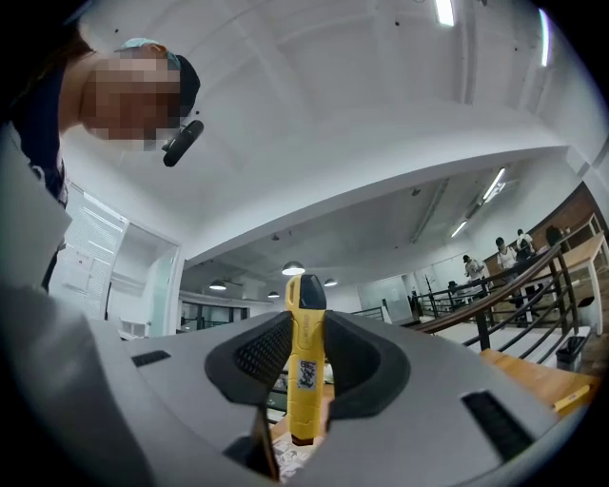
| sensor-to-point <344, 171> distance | 1.3 m. |
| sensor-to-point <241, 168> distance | 2.4 m. |
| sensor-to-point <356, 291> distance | 6.4 m. |
